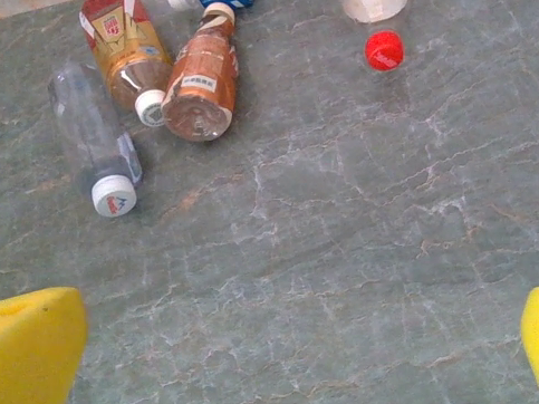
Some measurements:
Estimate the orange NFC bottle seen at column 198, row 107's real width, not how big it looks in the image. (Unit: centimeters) 5.3 cm
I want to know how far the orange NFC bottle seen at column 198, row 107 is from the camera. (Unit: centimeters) 35.1 cm
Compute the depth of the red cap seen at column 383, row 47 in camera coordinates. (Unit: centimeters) 34.2 cm
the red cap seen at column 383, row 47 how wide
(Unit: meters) 0.030 m
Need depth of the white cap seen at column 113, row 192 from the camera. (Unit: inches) 13.4 in
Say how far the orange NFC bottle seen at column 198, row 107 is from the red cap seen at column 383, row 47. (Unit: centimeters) 15.5 cm
